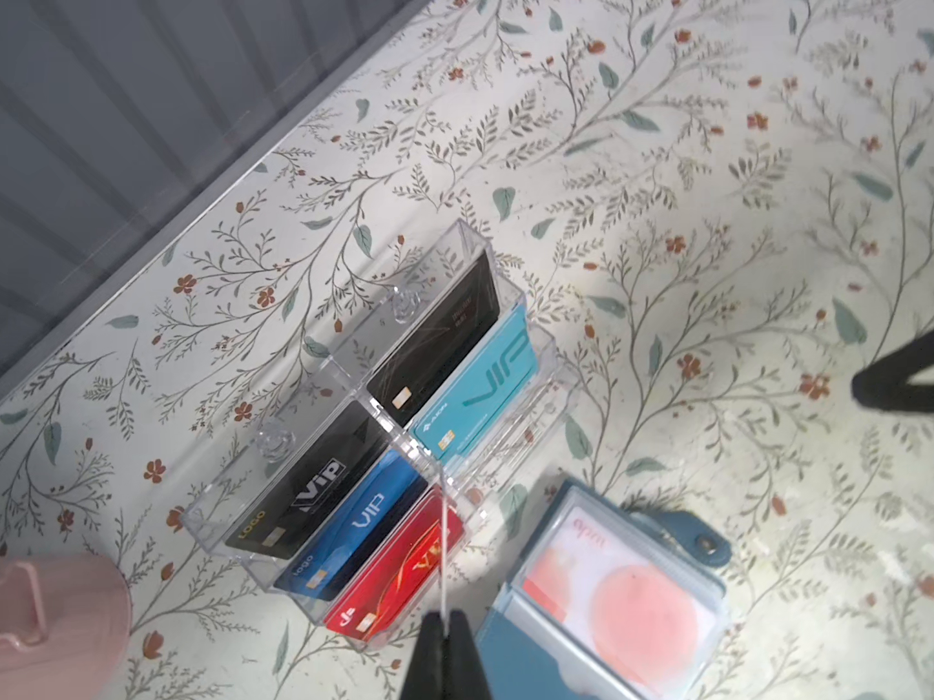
lateral correction for the blue-grey card holder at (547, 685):
right
required vertical gripper shift to the blue-grey card holder, wrist frame (millimeters; count down as positive):
134
side offset from the jaws to the pink pencil cup (millimeters; positive means right):
-213
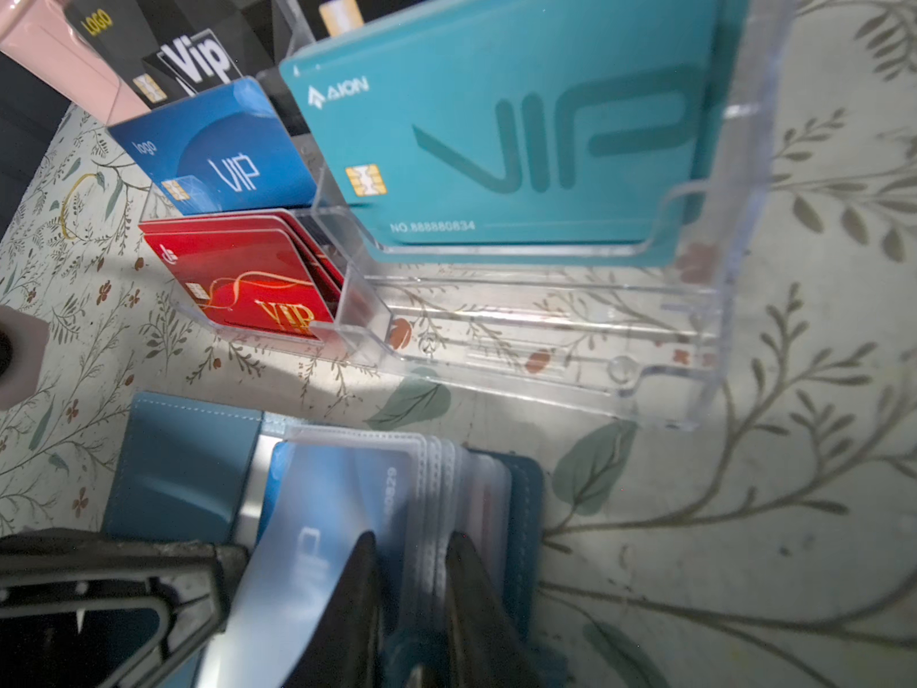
lateral correction for the blue credit card at (340, 505):
left
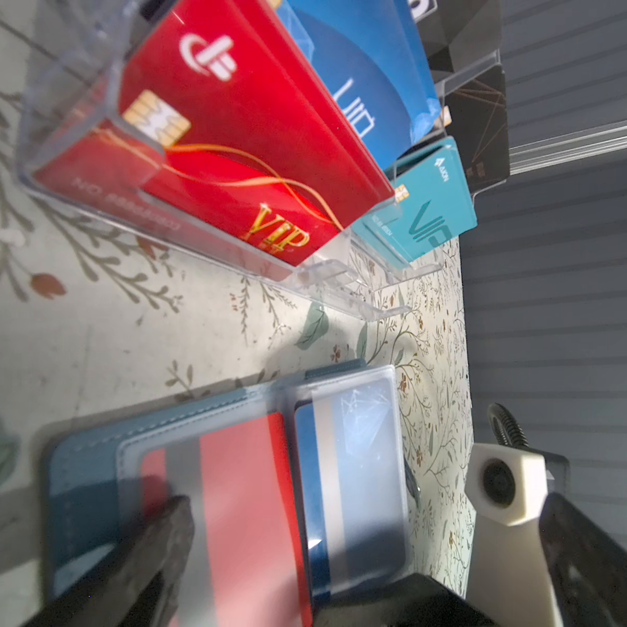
lateral correction for the card holder at (79, 477):
left
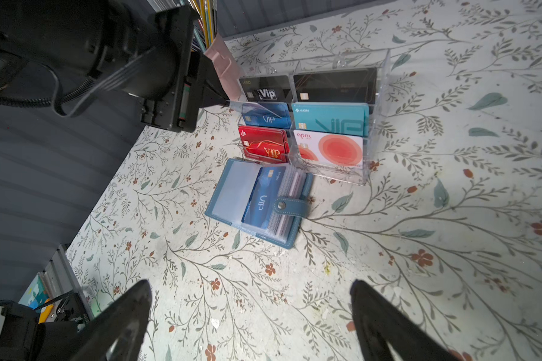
lateral correction for the card holder at (223, 193):
left
